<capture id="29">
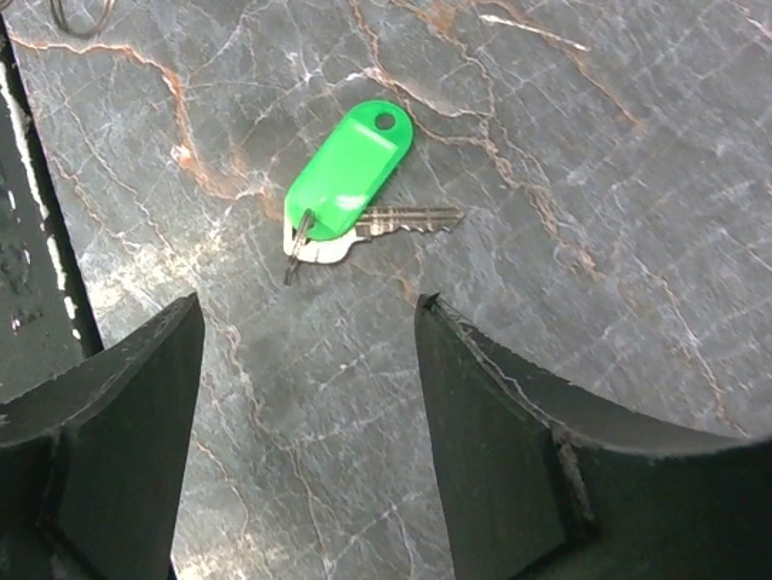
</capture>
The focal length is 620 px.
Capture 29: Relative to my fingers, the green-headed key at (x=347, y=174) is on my right.
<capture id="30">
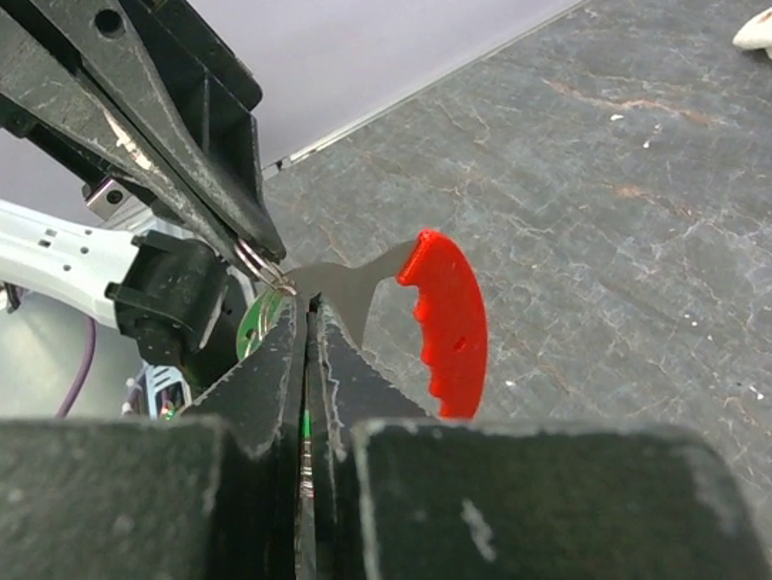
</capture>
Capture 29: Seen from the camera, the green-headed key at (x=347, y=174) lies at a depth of 18.0 cm.
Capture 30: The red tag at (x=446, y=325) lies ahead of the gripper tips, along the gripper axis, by 2.9 cm.
